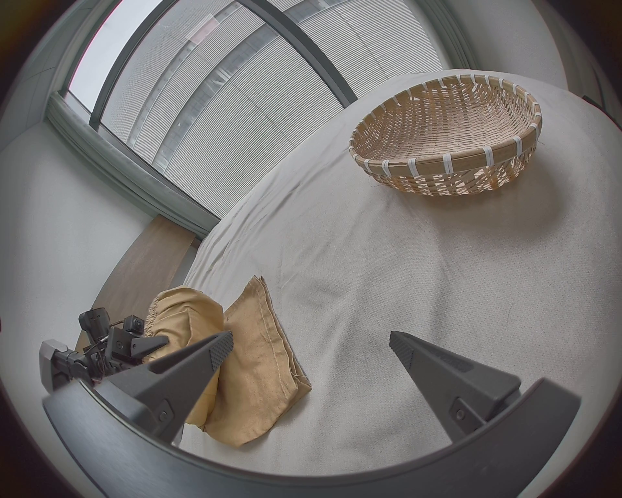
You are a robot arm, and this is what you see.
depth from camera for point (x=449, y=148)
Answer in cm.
approximately 19.3 cm
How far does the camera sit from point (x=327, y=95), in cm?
approximately 87.3 cm
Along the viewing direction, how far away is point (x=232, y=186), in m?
approximately 1.210 m
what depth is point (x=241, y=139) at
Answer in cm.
approximately 99.8 cm
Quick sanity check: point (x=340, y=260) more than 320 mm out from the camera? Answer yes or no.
no
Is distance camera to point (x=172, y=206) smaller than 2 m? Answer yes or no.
yes
